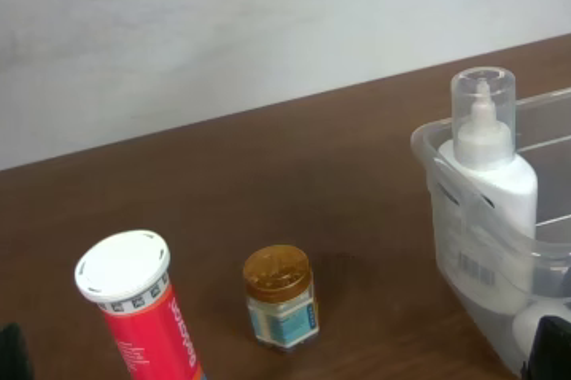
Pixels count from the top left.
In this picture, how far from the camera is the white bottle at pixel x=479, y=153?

It's about 10.3 inches away.

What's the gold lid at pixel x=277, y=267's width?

Somewhere near 1.5 inches.

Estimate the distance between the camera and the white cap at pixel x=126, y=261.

The depth is 7.2 inches.

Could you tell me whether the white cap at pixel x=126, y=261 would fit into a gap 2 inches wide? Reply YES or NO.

YES

